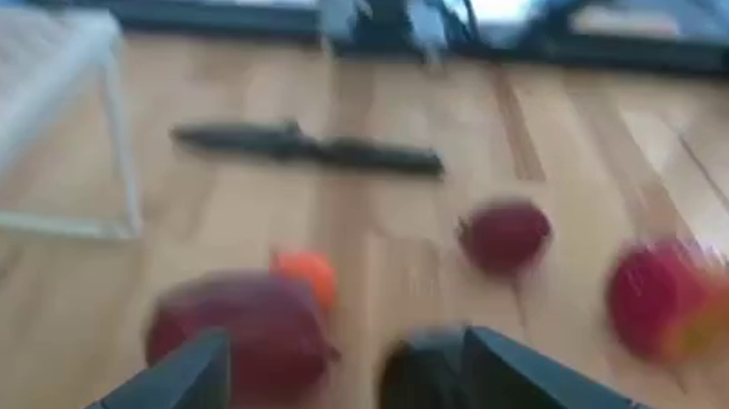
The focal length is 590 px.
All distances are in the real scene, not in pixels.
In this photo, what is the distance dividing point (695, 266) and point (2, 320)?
35.8 centimetres

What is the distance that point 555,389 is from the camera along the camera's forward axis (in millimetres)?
80

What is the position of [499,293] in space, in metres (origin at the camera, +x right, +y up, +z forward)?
(0.079, -0.053, 0.356)

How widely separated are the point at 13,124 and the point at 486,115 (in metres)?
0.409

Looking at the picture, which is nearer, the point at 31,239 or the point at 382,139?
the point at 31,239

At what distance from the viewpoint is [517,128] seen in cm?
52.3

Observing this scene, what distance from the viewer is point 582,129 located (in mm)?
531

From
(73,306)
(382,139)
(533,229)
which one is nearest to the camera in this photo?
(73,306)

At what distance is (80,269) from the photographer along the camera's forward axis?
331 mm

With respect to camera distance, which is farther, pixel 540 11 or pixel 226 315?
pixel 540 11

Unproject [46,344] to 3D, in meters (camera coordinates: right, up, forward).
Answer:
(-0.165, -0.072, 0.285)

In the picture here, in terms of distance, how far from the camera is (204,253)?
0.354 m

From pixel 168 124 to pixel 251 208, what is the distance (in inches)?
5.23

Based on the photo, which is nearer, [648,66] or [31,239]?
[31,239]

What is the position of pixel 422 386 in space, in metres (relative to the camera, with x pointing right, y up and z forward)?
(0.024, -0.075, 0.242)

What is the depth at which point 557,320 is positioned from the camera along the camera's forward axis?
34.4 cm

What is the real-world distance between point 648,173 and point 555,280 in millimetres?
169

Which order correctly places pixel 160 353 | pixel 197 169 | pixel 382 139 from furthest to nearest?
1. pixel 382 139
2. pixel 197 169
3. pixel 160 353

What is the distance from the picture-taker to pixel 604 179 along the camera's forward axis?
47.2 centimetres

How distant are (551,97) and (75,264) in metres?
0.444

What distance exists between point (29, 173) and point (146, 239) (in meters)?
0.118

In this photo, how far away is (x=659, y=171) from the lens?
48.7 cm

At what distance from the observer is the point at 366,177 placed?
438mm
